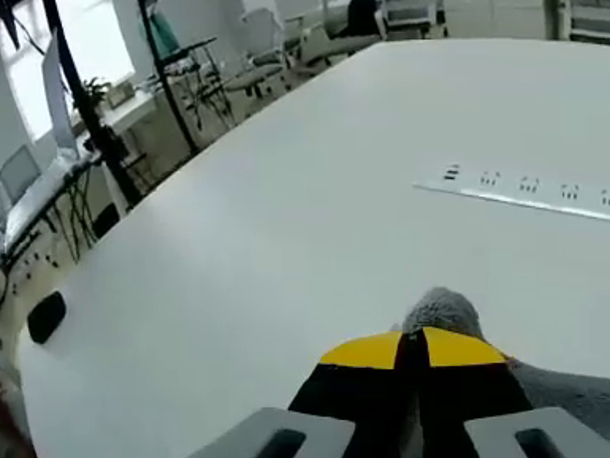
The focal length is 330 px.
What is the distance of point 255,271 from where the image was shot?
0.332m

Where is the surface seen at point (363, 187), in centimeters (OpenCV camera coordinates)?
(6.5, -4.6, 36.8)

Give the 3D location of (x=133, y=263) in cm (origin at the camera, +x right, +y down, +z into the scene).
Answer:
(-24.7, 5.6, 43.3)

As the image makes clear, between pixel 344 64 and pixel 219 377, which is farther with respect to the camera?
pixel 344 64

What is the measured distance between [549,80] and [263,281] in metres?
0.528

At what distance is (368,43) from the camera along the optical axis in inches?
87.65

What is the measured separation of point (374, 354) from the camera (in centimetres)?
10.2

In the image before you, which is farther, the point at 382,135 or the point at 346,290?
the point at 382,135

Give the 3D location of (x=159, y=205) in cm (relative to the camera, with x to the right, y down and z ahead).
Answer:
(-25.4, -3.2, 53.9)

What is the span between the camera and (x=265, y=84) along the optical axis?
310.1 centimetres

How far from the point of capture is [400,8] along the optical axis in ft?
7.333

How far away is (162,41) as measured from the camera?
1.437 meters

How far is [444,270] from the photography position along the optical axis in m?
0.248

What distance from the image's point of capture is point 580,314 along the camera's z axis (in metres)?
0.167

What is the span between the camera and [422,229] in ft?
0.951

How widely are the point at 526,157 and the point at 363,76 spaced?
0.461 m

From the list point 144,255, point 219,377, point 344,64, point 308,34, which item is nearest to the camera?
point 219,377

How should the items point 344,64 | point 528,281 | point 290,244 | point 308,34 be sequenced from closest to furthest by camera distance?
point 528,281 < point 290,244 < point 344,64 < point 308,34

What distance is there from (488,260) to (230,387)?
231 millimetres

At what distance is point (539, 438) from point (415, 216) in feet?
0.886

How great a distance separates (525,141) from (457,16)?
2410mm

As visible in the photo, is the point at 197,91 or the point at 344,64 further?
the point at 197,91

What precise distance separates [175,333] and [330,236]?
0.188 m
